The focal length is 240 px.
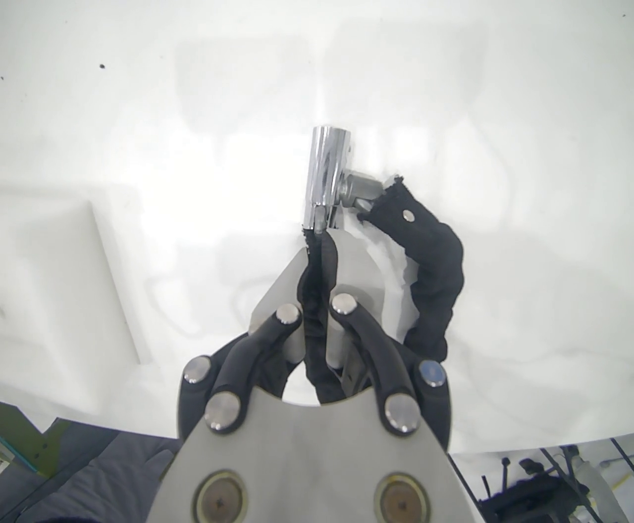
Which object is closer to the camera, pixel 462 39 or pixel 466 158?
pixel 462 39

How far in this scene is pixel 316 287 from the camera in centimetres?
12.0

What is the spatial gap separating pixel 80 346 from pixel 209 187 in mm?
144

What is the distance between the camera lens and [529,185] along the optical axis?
0.121 metres

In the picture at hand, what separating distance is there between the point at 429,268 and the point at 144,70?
178mm

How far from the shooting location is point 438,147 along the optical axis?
0.385 ft

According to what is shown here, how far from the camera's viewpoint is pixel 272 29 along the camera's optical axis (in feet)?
0.328

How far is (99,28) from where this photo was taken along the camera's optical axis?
102 millimetres

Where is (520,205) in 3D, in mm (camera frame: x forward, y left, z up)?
(126, -112, 25)

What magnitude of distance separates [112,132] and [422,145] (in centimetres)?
16.7

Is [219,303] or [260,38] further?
[219,303]

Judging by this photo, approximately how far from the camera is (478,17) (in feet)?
0.302

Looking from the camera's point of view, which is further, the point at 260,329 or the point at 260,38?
the point at 260,38

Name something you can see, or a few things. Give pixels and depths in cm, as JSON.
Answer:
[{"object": "flat white block", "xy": [64, 277], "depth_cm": 13.5}, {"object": "chrome lock cylinder", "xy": [327, 166], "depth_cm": 11.2}]

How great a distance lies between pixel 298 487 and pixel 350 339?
39 mm

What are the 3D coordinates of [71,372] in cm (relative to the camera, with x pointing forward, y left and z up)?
(14.8, 17.0, -8.4)

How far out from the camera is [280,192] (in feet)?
0.435

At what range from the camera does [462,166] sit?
0.395ft
